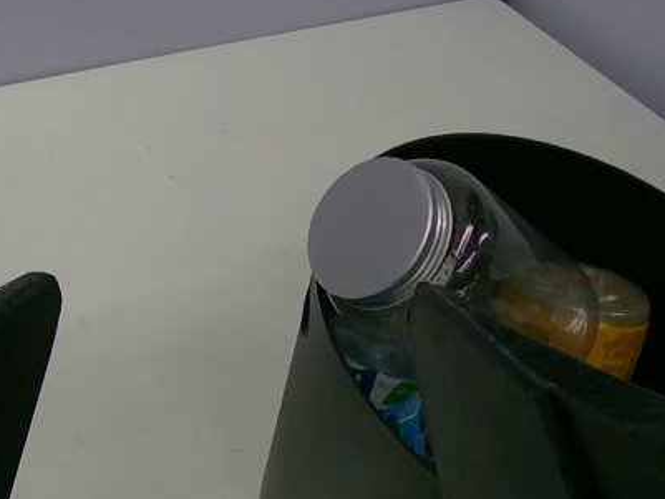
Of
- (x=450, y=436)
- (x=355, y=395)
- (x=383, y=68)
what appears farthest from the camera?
(x=383, y=68)

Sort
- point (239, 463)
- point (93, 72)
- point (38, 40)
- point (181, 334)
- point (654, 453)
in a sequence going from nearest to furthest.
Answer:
1. point (654, 453)
2. point (239, 463)
3. point (181, 334)
4. point (38, 40)
5. point (93, 72)

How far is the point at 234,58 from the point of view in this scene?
745 millimetres

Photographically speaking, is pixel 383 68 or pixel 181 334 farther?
pixel 383 68

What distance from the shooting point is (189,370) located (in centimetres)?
47.5

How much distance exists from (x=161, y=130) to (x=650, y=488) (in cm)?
62.3

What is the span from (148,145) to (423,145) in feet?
1.277

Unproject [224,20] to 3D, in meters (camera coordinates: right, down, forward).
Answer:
(-0.125, -0.267, 0.739)

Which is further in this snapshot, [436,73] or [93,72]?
[436,73]

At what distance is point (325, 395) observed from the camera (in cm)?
24.3

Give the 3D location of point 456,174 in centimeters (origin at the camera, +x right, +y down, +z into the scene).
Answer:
(4.5, -2.7, 24.4)

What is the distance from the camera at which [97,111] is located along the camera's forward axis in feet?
2.088

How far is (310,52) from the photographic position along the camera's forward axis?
0.784 m

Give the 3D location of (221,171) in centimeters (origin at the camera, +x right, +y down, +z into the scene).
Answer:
(-10.7, -7.5, 61.9)

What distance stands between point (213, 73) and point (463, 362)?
2.156 ft

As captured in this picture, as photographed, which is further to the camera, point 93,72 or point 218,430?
point 93,72

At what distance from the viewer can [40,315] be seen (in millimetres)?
136

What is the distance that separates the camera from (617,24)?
888 millimetres

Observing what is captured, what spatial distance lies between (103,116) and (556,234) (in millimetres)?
464

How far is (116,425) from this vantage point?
0.435m

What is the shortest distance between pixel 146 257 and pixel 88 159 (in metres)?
0.132

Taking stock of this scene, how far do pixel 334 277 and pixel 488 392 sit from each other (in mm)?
134

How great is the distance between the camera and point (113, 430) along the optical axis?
432mm
